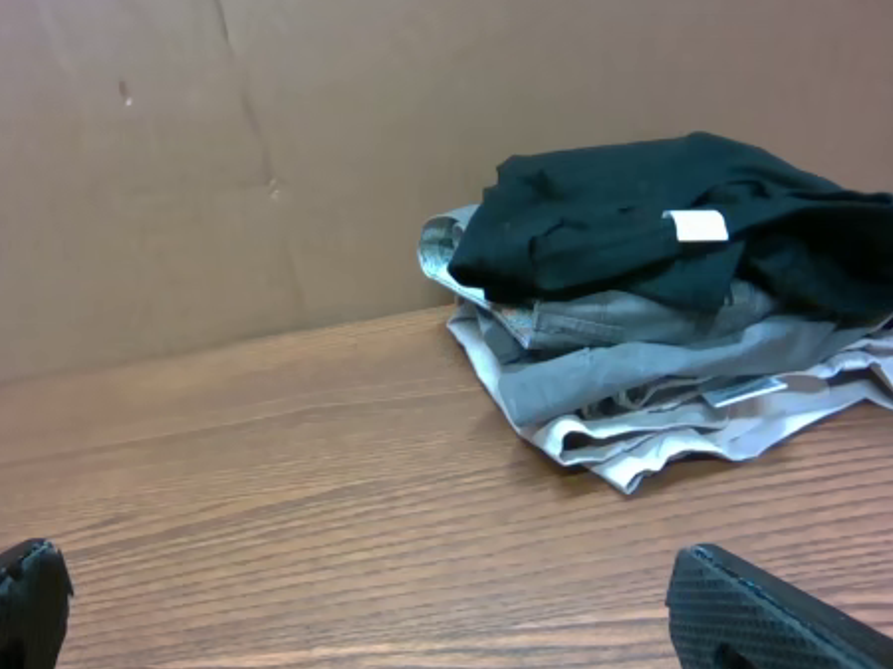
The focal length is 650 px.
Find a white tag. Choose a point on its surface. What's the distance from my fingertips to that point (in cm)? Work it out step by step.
Where the fingertips would meet: pixel (366, 577), depth ≈ 9.5 cm
White tag: pixel (701, 223), depth ≈ 35.3 cm
Ahead = object depth − fingertip depth = 35.3 − 9.5 = 25.8 cm
Right of the fingertips ≈ 18.4 cm
Down from the fingertips ≈ -10.0 cm
Straight-line distance = √(ahead² + right² + down²) = √(25.8² + 18.4² + (-10.0)²) = 33.2 cm
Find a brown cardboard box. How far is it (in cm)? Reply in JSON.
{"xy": [80, 175], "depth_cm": 58.6}
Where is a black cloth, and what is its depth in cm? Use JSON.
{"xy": [568, 237], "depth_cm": 37.0}
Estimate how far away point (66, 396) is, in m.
0.626
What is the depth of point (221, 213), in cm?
60.1
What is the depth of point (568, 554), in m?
0.325
